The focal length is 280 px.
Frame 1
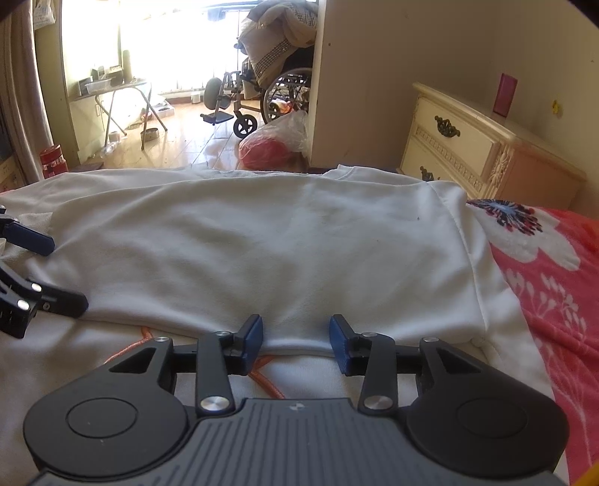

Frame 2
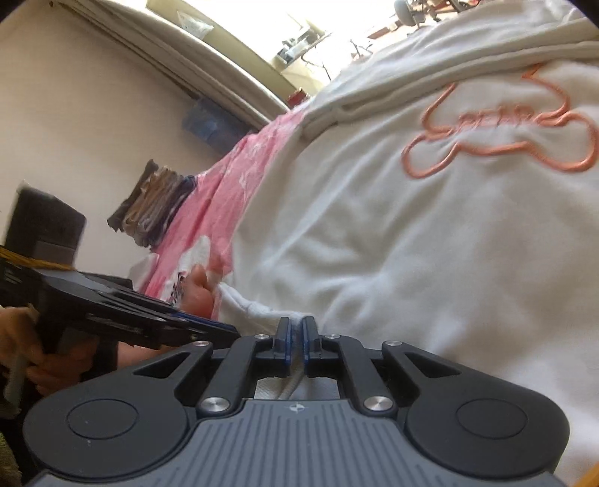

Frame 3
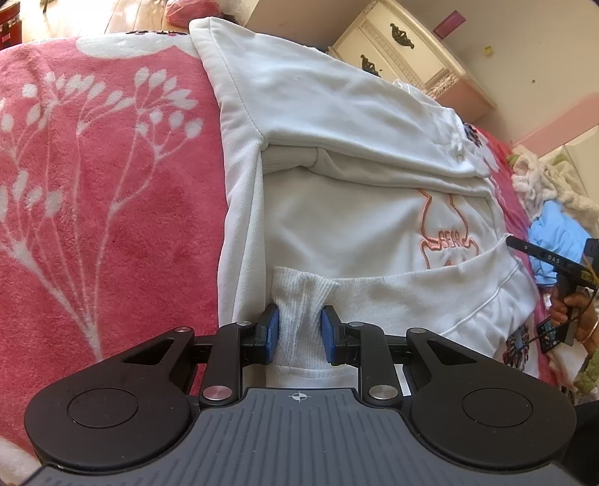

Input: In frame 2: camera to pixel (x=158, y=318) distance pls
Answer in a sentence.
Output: It's roughly 6.0in from the lens.
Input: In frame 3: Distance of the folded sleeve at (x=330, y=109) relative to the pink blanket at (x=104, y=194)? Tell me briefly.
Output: Estimated: 7.7in.
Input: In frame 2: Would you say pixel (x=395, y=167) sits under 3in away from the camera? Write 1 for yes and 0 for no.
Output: 0
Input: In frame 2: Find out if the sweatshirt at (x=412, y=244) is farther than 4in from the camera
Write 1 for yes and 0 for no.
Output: 1
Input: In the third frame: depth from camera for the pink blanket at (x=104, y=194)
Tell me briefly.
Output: Somewhere near 4.9in.
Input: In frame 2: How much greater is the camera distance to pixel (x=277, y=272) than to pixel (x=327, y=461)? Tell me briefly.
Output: Around 7.2in, I think.
